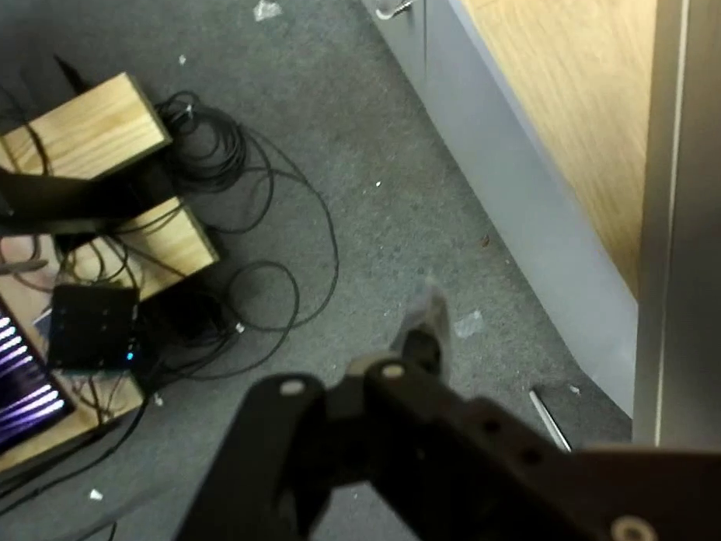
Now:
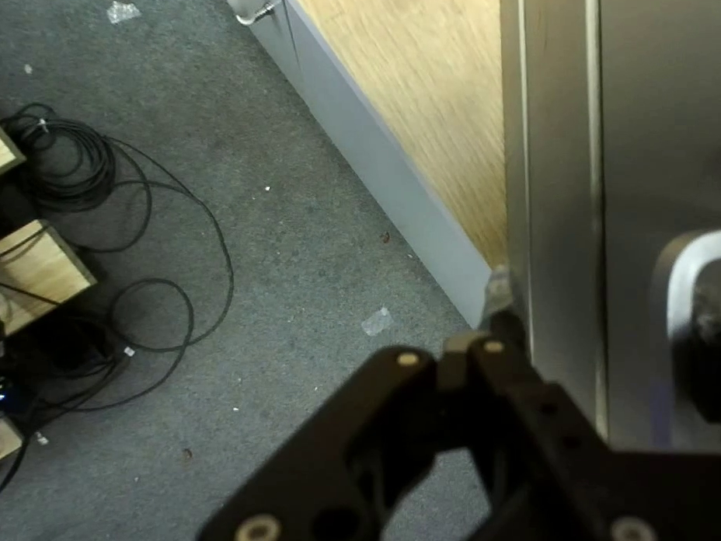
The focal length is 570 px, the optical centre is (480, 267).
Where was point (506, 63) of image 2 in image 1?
[659, 58]
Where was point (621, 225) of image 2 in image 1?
out of view
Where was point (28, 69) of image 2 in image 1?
[182, 60]
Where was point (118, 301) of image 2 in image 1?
[235, 280]
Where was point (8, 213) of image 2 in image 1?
[152, 189]
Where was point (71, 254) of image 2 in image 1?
[201, 231]
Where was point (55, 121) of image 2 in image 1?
[199, 108]
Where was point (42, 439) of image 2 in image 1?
[158, 400]
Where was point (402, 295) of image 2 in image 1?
[496, 300]
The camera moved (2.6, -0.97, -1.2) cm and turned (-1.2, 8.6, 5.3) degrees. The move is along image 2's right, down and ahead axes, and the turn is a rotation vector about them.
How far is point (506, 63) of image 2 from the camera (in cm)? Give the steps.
In image 1: (659, 58)
Lens distortion: small
With the camera's turn undone = (659, 58) rotated by (1.2, -8.6, -5.3) degrees = (550, 40)
Parallax in x = 550 − 506 = 44 px
Pixels from centre = 550 − 480 = 70 px
Depth = (focal length × move right − pixels from centre × move ahead) ÷ parallax = (570 × 2.6 − 70 × (-1.2)) ÷ 44 = (1482 − (-84)) ÷ 44 = 1566 ÷ 44 = 35.6 cm
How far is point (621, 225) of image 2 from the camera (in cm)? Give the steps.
In image 1: out of view, so can't triangulate
Estimated depth ≈ 23.6 cm
